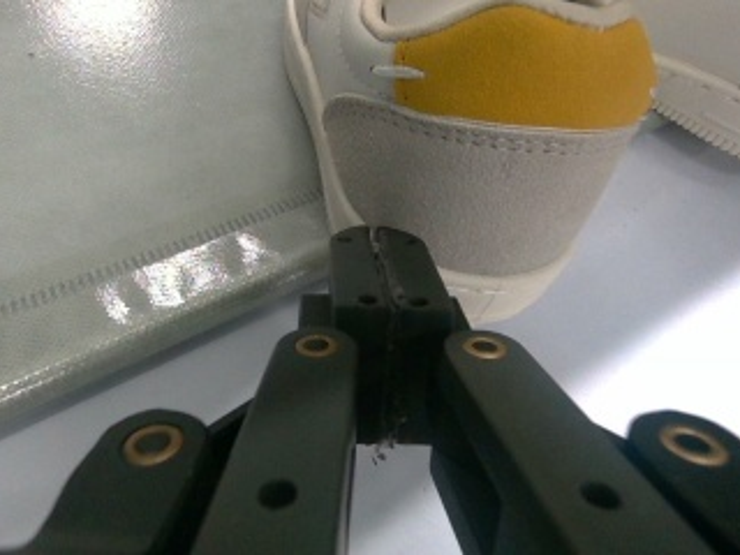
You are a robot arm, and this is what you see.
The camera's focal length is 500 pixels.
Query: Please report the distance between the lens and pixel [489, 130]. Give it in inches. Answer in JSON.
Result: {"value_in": 3.6}
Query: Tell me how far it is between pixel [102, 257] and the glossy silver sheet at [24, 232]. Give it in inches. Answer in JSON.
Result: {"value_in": 0.8}
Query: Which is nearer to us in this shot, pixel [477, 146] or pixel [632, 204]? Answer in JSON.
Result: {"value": "pixel [477, 146]"}
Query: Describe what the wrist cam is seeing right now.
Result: A black two-finger gripper with brass-colored pivot rings reaches in from the bottom, its fingers closed or nearly closed. Just past the tips is a pale shoe with a yellow-orange patch, and another light item with a ridged edge shows at the upper right. A shiny, translucent-looking grey-green sheet or bag with a seam lies on the left, all on a white surface.
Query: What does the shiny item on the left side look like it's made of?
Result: Glossy plastic or vinyl
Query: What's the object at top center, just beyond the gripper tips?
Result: A shoe
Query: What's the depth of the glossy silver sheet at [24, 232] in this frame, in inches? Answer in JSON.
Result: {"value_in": 4.9}
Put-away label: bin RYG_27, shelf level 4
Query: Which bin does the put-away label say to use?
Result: The label says bin RYG_27.
